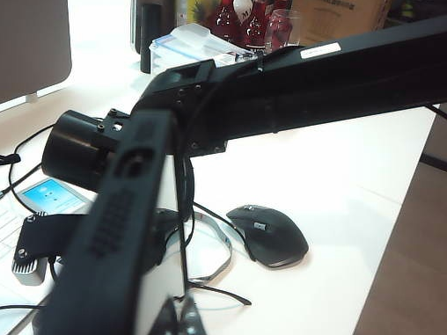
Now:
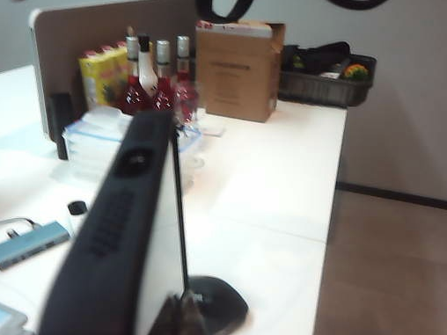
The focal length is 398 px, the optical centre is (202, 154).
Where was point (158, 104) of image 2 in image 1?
[248, 30]
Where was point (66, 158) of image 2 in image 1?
[148, 71]
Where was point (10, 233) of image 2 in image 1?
hidden
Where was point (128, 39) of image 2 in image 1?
out of view
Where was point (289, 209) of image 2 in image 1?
[368, 164]
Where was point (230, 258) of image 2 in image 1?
[296, 198]
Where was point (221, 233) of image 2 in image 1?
[290, 173]
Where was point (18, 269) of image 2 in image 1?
hidden
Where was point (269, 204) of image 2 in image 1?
[347, 155]
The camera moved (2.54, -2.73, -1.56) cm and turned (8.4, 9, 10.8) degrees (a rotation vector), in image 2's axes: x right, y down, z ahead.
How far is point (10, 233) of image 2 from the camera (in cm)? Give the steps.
Match in image 1: hidden, so can't triangulate
Depth ~ 71.2 cm
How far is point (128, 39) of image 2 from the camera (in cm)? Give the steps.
Match in image 1: out of view, so can't triangulate
Depth ~ 100.4 cm
